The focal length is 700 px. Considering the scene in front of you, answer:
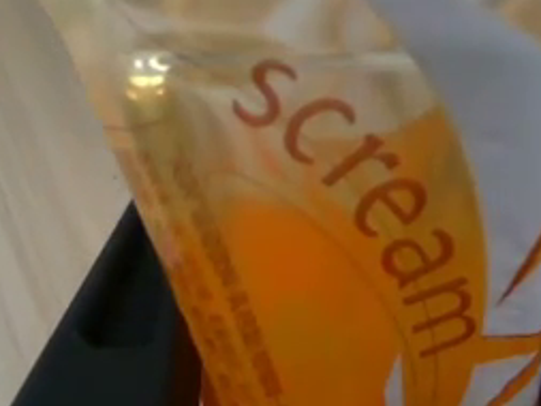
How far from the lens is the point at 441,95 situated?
0.062m

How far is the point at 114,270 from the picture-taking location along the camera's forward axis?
0.091 metres

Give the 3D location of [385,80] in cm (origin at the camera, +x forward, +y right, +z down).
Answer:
(6.2, 1.0, -1.1)

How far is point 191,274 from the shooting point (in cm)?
7.4

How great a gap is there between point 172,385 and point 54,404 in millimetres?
12

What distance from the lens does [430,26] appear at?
0.196 feet

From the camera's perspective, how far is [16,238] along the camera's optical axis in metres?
0.284

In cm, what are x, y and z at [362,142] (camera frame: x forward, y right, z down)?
(6.5, 0.8, -0.6)

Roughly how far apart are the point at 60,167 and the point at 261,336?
285 mm

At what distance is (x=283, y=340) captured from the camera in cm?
7.6

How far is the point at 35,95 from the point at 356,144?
31.9cm

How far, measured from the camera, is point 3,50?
349mm

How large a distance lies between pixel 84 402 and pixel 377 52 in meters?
0.045

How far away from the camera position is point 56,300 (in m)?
0.285

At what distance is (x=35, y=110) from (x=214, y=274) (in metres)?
0.299

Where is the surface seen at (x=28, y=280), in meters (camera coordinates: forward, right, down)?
(0.277, -0.093, 0.030)

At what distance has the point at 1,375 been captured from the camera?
0.240 m

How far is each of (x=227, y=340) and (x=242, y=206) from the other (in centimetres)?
1.6
